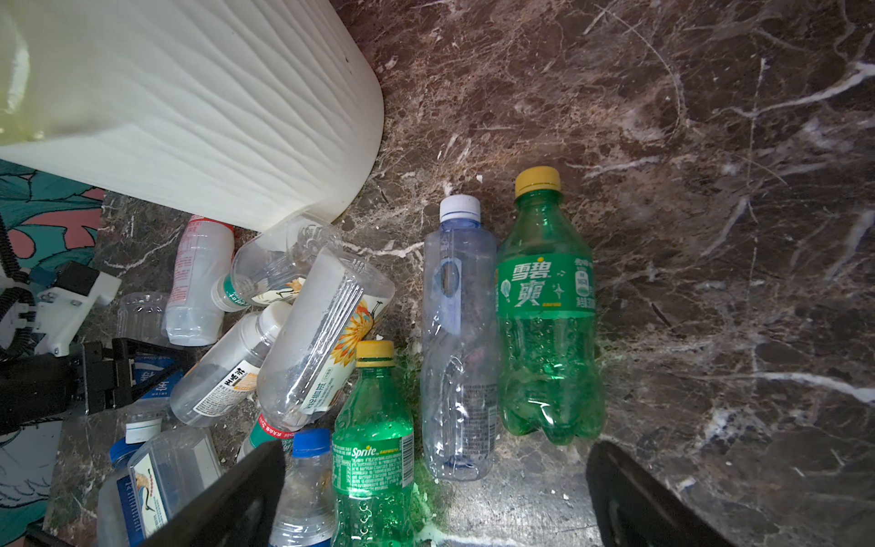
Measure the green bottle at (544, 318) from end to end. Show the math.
Actual size ≈ 16.0 cm
Edges: (532, 168), (555, 443)
Apparent size = √((555 - 532)² + (443 - 168)²) = 276 px
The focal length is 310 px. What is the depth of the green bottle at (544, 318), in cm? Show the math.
Depth = focal length × actual size / apparent size = 310 × 16.0 / 276 = 18.0 cm
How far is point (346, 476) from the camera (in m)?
0.211
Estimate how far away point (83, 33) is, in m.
0.138
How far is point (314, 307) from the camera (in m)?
0.241
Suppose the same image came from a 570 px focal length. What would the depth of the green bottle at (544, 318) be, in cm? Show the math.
Depth = focal length × actual size / apparent size = 570 × 16.0 / 276 = 33.0 cm
